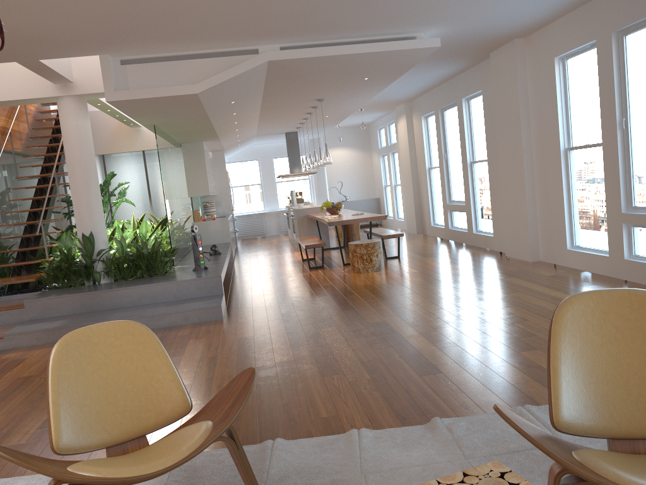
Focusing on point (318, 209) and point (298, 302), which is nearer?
point (298, 302)

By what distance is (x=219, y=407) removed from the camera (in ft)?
7.31

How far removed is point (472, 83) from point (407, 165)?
3.45 metres

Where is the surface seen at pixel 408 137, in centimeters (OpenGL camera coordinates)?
(175, 213, -1144)

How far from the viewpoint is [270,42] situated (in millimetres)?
5618

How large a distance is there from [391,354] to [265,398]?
1.01m

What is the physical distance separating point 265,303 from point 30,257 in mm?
3365

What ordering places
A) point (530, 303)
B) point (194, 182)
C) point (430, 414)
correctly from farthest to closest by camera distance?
point (194, 182), point (530, 303), point (430, 414)

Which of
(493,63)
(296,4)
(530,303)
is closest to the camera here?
(296,4)

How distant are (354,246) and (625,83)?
3.69 metres

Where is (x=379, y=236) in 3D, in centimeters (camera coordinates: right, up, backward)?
(87, 9, -866)

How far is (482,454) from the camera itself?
240 cm

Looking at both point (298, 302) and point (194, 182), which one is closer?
point (298, 302)

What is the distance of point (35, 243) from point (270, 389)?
5349mm

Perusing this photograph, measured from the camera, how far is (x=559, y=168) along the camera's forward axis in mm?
6315

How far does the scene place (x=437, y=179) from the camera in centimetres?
1058

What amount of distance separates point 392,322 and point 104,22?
3.40 metres

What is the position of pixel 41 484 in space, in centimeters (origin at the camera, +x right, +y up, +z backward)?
(-130, -112, -260)

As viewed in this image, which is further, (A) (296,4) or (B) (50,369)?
(A) (296,4)

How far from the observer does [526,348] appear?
3.76 m

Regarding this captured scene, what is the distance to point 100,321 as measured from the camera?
5.51 metres

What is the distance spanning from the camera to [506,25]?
19.7 feet

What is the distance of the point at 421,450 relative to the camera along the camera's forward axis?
2.52m
